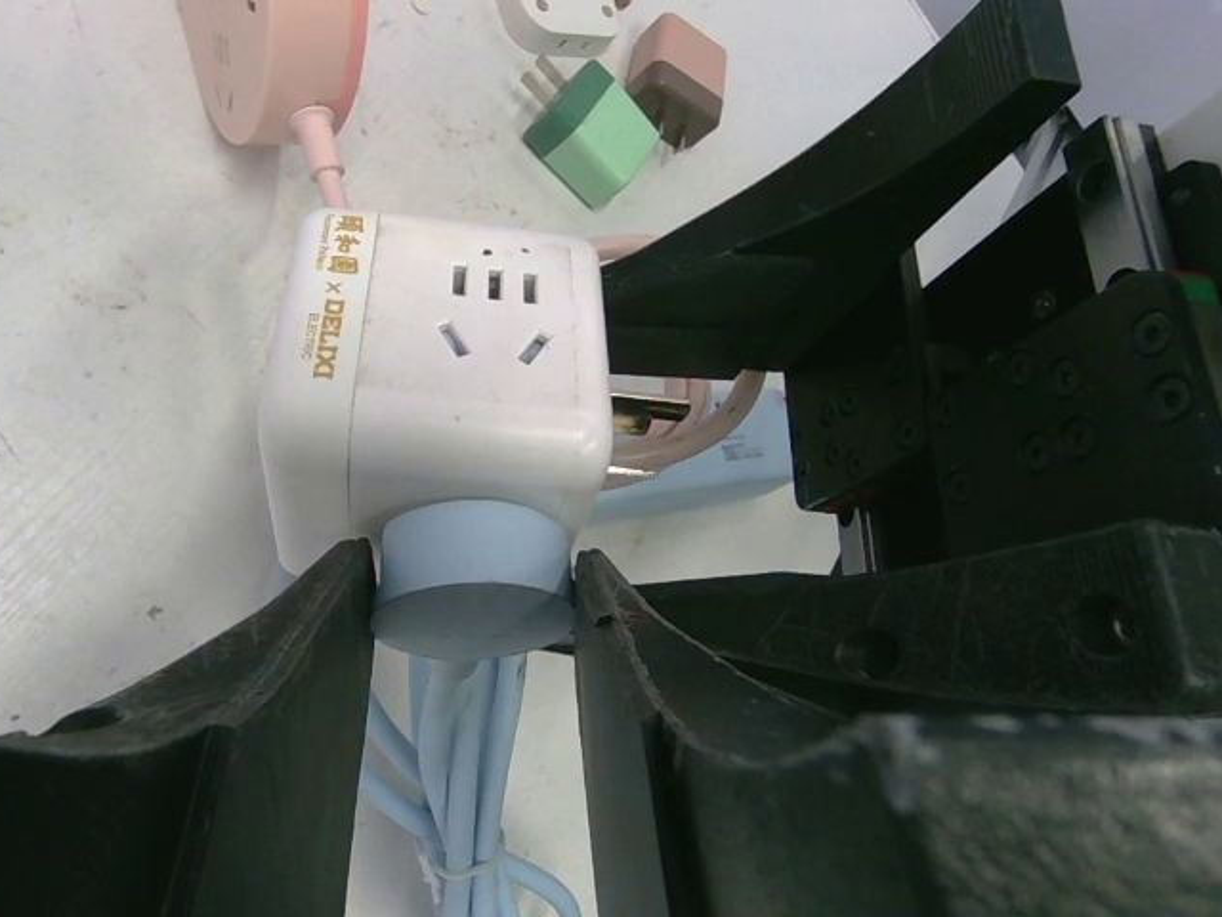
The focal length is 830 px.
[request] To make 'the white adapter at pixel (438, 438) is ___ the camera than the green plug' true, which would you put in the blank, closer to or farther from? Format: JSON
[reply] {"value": "closer to"}
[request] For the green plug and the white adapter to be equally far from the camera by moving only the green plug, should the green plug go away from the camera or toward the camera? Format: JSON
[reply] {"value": "toward the camera"}
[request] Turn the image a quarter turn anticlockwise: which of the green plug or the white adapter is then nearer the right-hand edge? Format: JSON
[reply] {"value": "the white adapter"}
